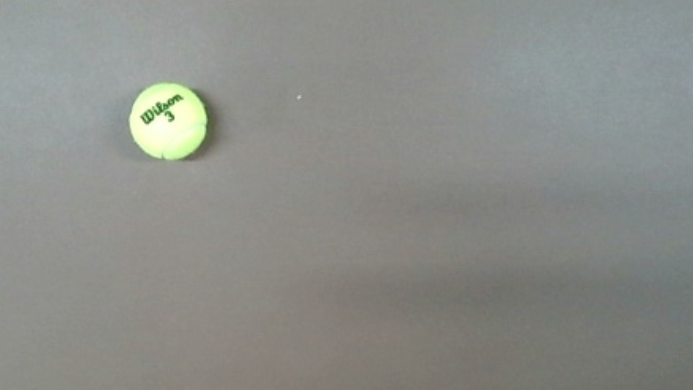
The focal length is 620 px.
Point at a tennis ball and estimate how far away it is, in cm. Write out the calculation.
Pixel: (167, 122)
Opposite edges: (127, 122), (208, 122)
Apparent size = 208 - 127 = 81 px
Actual size ≈ 7.2 cm
Distance from the camera = focal length · actual size / apparent size = 620 · 7.2 / 81 = 55.1 cm
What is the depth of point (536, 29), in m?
0.572
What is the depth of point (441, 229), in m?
0.604
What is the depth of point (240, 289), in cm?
61.8
